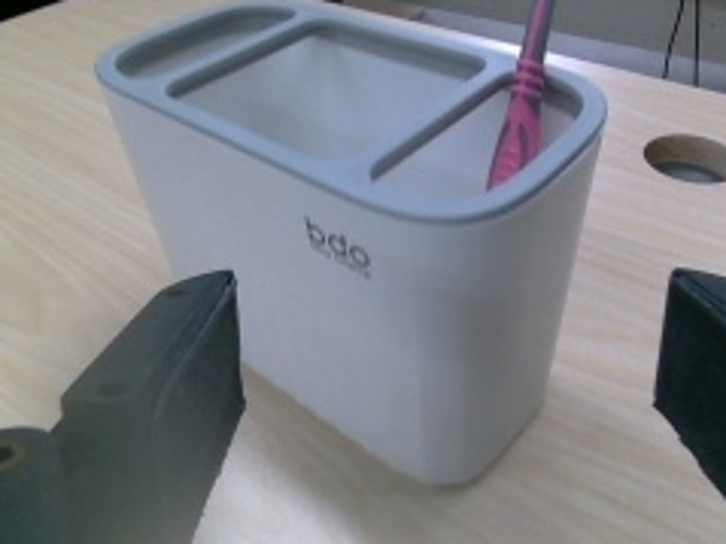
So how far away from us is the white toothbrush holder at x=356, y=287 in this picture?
16.3cm
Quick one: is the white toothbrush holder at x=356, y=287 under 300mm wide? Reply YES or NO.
YES
